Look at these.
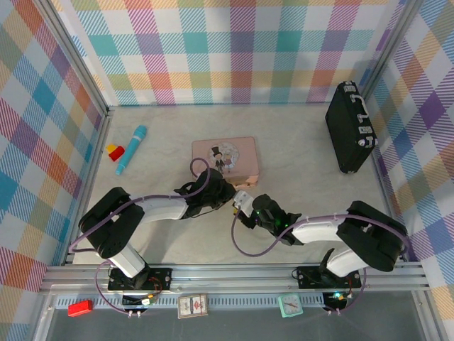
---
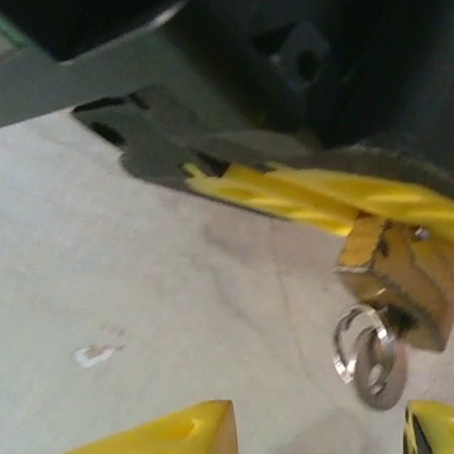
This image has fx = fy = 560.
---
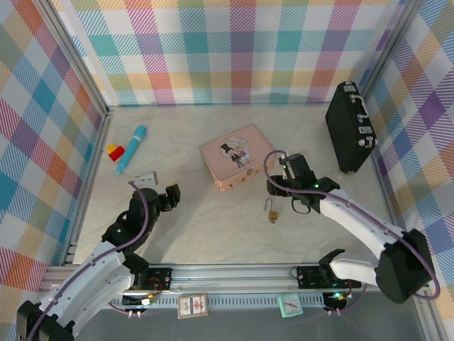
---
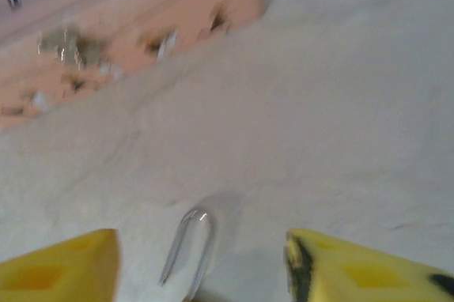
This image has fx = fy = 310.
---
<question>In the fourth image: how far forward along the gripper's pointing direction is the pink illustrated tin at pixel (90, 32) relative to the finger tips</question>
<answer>3.9 inches</answer>
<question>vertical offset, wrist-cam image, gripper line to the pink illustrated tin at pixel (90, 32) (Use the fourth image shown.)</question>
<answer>up by 1.8 inches</answer>
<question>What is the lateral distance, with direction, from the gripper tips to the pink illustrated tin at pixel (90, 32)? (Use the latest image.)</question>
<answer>left by 2.3 inches</answer>
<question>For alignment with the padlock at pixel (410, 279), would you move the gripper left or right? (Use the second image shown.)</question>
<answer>right</answer>
